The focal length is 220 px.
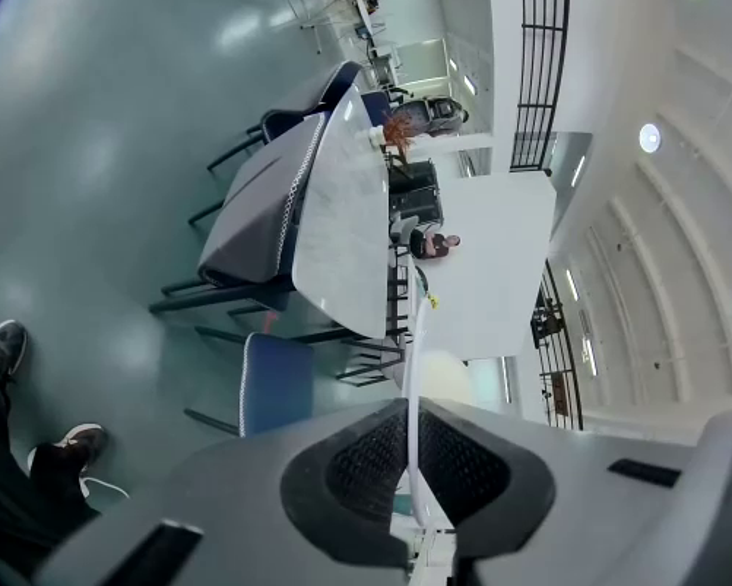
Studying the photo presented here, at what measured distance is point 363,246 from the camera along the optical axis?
2.760ft

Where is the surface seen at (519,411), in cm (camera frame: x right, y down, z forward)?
(315.6, 258.4, 364.7)

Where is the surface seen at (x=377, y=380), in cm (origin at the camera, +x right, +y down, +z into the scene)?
(11.1, 97.4, 236.2)

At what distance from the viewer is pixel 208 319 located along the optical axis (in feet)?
3.136

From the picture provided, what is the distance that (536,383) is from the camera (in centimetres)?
355.4

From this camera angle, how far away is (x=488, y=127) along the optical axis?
11.024 feet

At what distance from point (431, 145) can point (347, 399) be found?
4.575m

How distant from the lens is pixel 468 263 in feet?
11.642

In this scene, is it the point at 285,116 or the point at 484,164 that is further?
the point at 484,164

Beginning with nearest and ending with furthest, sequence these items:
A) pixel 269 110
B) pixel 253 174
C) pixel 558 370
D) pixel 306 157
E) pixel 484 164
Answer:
pixel 306 157 → pixel 253 174 → pixel 269 110 → pixel 558 370 → pixel 484 164

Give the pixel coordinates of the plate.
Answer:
(412, 349)

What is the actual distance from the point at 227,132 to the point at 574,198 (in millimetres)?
6939

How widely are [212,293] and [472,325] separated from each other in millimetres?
3482

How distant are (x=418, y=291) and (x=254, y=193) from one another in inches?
63.55

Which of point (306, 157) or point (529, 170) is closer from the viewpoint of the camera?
point (306, 157)

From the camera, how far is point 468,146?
3635 mm

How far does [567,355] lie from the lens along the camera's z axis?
3.878 meters

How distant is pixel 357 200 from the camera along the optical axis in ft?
2.691
